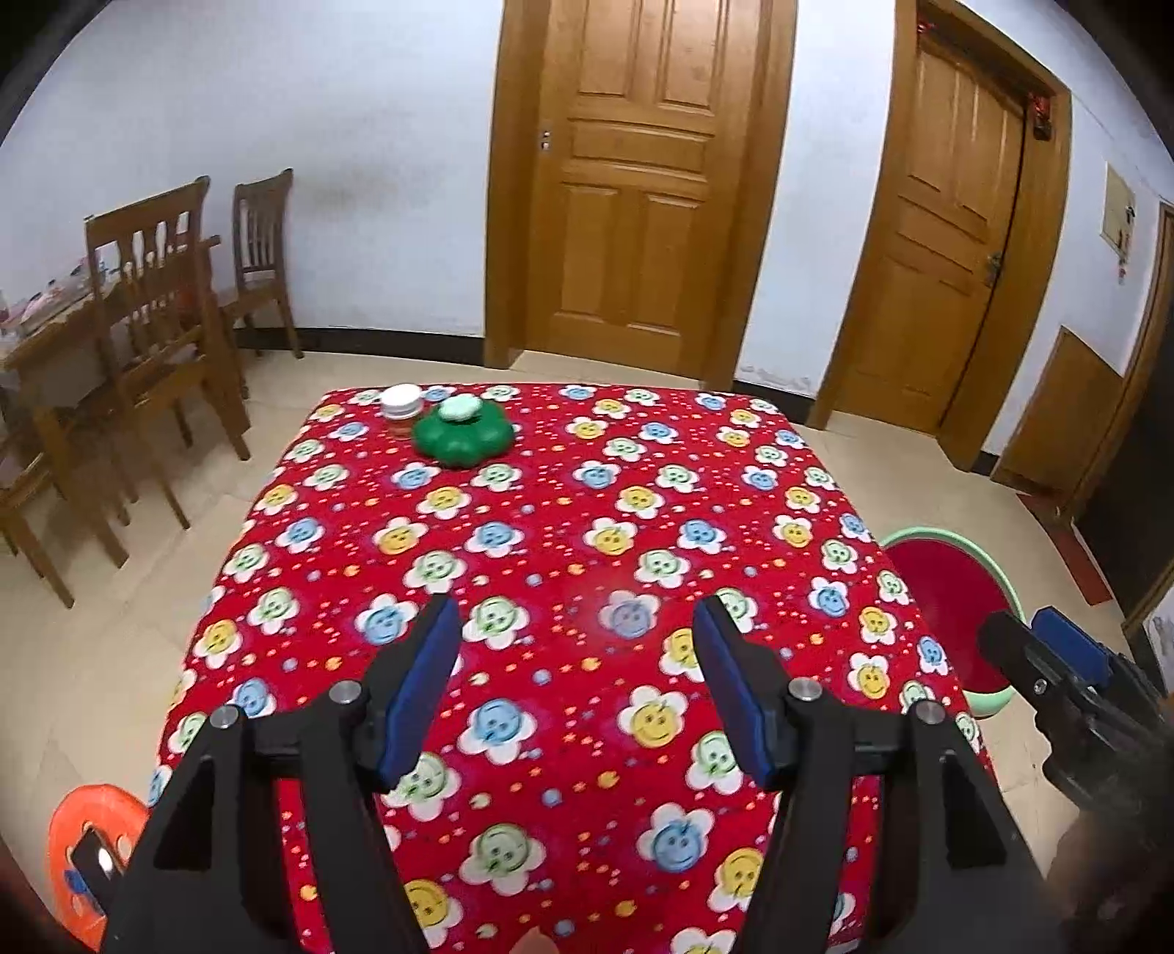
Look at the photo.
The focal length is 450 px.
Tell me the width of the green flower-shaped container in the real world.
roughly 9 cm
the depth at the red flower-print desk cover?
roughly 19 cm
